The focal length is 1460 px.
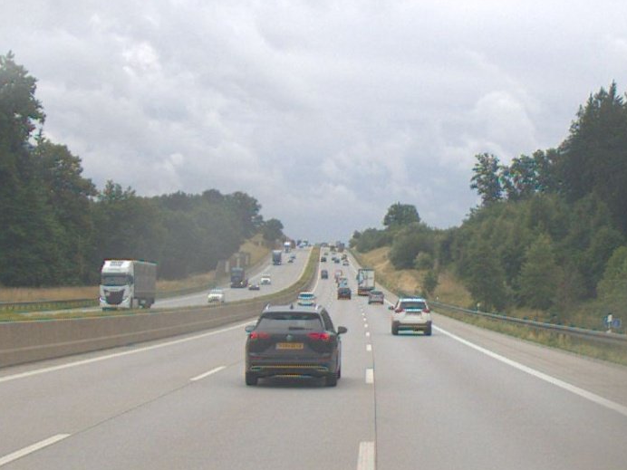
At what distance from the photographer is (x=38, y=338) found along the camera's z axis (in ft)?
123

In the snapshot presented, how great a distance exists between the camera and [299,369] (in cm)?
2471

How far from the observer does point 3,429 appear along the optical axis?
17.4 metres

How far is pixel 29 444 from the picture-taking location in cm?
1590

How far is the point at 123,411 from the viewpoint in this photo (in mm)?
20589

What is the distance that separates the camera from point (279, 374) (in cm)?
2470

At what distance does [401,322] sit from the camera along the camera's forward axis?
2592 inches

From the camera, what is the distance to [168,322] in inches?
2432

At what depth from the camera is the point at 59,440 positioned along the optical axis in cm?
1630
